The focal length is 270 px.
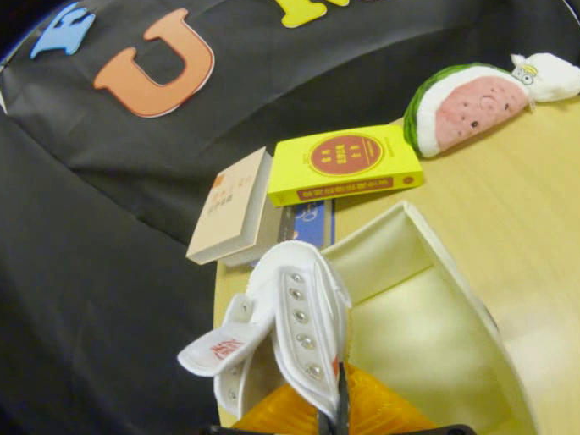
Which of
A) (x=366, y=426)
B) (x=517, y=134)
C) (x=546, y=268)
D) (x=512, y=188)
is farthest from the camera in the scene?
(x=517, y=134)

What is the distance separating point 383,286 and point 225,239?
0.946 ft

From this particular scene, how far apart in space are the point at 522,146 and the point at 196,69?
763 mm

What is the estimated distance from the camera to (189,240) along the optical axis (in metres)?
0.955

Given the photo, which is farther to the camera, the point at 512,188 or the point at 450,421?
the point at 512,188

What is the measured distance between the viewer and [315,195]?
47.4 cm

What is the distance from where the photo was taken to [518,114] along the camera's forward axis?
396 millimetres

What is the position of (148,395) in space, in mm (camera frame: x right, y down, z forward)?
(-463, 565, 546)

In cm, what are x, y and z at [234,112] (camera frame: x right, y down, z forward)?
(-15.9, -32.1, 66.8)

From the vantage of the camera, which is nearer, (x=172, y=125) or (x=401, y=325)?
(x=401, y=325)

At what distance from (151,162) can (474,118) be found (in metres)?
0.829

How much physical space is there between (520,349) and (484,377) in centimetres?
5.8

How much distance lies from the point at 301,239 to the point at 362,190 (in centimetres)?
14.5

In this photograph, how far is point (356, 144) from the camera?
1.631 ft

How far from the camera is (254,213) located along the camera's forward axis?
0.507 metres

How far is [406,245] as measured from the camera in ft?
0.869

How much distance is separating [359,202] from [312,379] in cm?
43.7

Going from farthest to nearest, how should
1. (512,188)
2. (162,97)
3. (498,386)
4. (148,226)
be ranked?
(148,226) > (162,97) > (512,188) > (498,386)

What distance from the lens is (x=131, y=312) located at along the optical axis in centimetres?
67.2

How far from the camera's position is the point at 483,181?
0.360 m

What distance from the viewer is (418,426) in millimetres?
61

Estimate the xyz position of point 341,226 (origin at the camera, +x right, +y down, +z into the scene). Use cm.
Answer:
(9.3, 1.8, 48.9)

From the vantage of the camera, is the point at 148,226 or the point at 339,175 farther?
the point at 148,226
